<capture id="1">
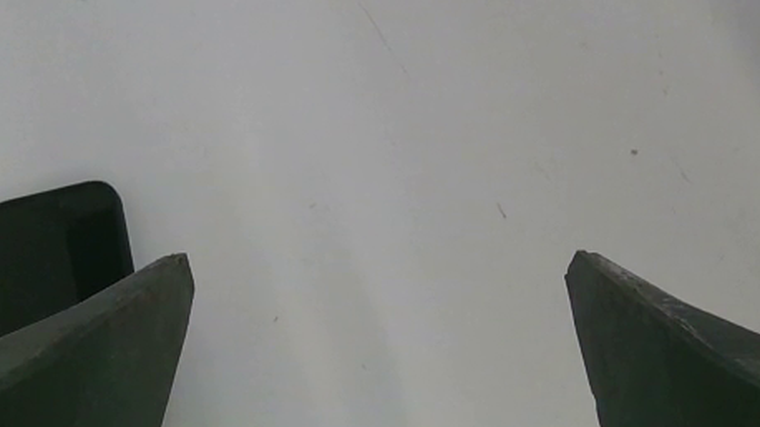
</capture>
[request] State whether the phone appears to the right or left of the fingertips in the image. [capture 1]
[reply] left
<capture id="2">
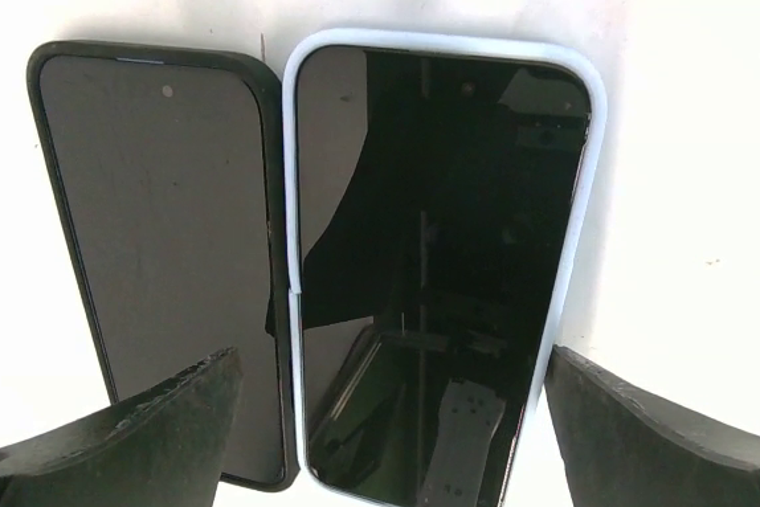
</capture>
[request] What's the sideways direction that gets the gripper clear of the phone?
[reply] right
